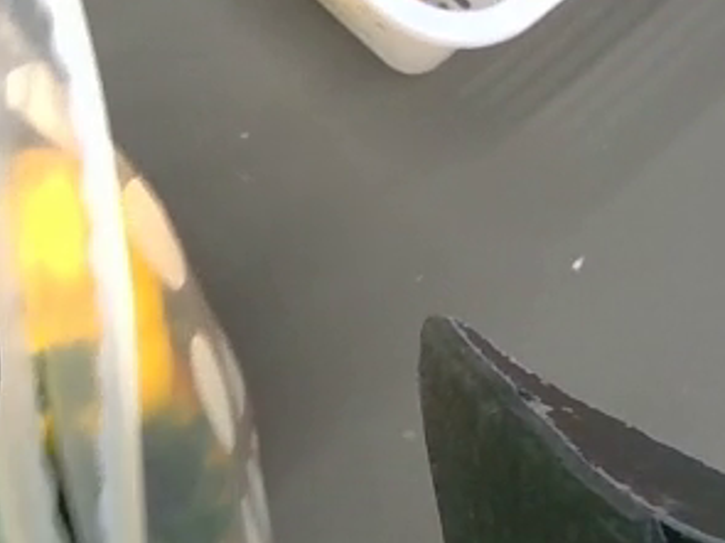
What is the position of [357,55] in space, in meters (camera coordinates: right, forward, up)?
(-0.003, 0.454, 0.102)

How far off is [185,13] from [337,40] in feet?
0.244

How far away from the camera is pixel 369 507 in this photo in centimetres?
39.1

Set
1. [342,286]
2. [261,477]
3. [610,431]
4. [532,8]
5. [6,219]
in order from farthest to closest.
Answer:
[342,286], [261,477], [532,8], [6,219], [610,431]

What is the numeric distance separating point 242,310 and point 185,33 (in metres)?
0.139

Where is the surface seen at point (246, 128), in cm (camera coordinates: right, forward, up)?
(-5.3, 43.5, 6.5)

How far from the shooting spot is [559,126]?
455mm

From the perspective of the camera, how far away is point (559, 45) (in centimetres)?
46.9

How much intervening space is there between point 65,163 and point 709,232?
350mm

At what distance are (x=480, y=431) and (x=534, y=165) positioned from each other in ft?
1.116

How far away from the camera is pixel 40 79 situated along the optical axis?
0.161 meters

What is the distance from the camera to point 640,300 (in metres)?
0.433

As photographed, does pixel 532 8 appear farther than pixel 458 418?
Yes

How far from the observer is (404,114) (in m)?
0.447

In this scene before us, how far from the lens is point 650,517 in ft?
0.268

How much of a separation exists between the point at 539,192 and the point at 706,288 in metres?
0.081

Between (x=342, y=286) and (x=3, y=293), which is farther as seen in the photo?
(x=342, y=286)

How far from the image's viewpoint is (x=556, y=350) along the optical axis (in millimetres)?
421

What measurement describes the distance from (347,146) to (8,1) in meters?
0.282

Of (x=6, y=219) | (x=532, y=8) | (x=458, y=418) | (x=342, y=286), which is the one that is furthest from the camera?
(x=342, y=286)

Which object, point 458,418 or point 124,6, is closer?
point 458,418

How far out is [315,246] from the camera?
16.61 inches

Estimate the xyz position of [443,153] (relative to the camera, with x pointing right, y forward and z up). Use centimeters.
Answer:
(3.6, 44.3, 5.4)
